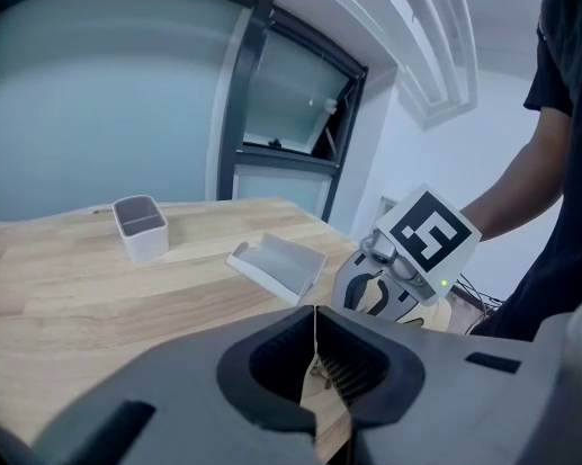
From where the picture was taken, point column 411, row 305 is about 15 cm away.
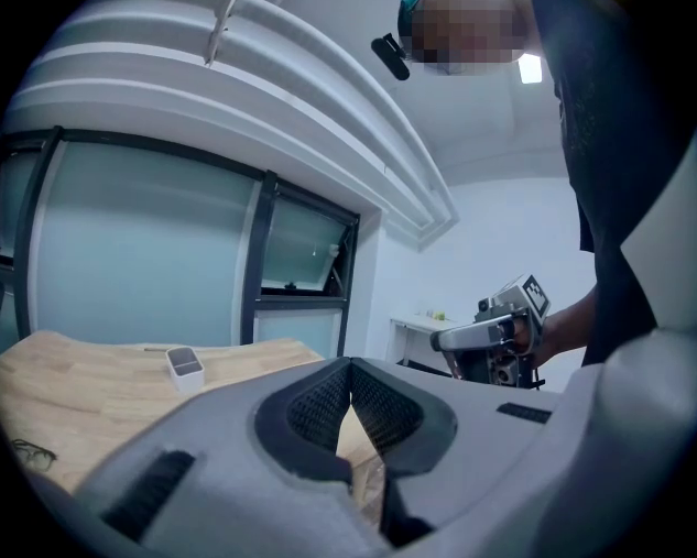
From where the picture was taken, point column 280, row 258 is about 136 cm away.
